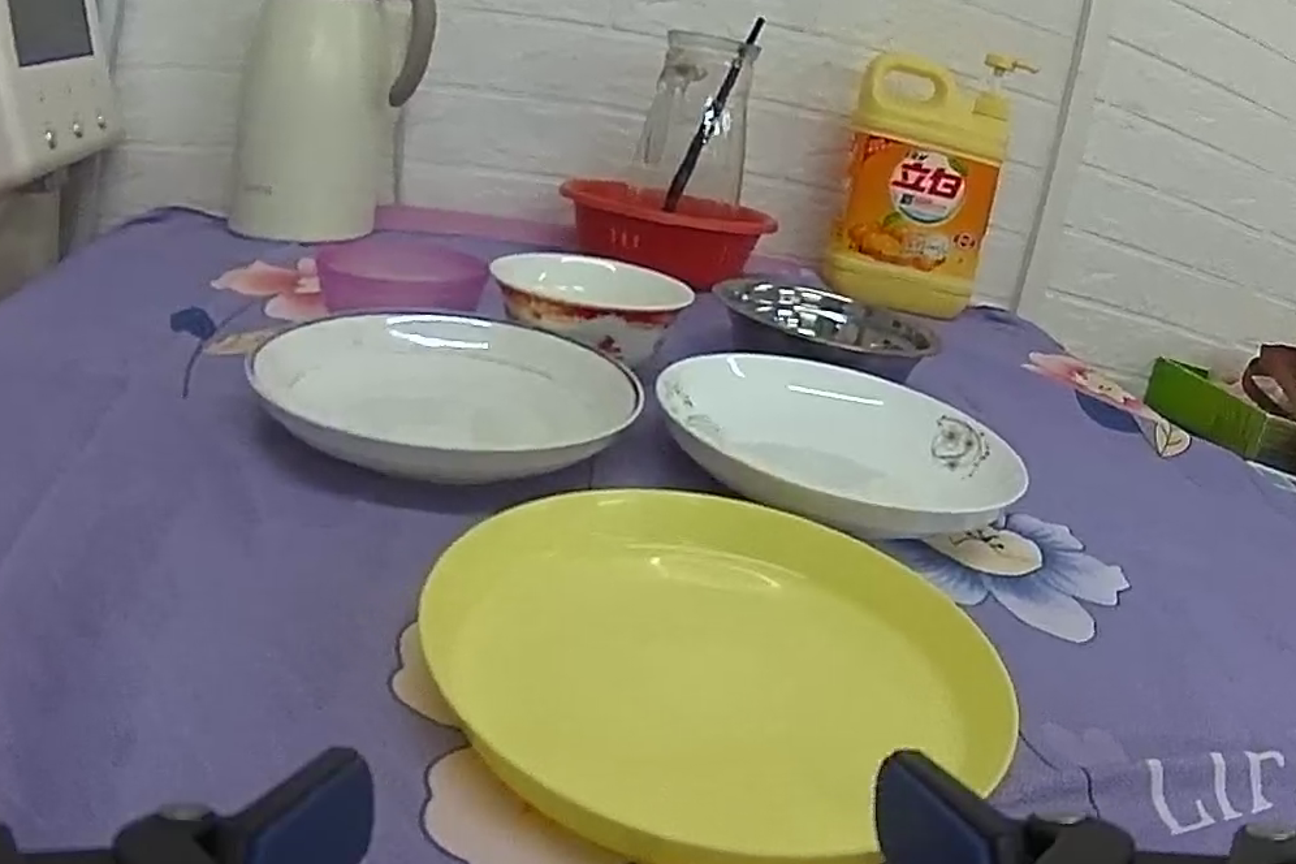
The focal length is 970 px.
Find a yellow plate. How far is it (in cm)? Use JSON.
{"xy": [694, 677], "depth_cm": 29.8}
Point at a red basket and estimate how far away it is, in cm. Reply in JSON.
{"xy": [700, 242], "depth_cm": 74.4}
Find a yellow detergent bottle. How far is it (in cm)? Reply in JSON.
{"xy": [925, 154], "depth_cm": 80.8}
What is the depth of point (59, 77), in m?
0.626
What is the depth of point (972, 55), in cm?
87.8
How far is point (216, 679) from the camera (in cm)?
25.4
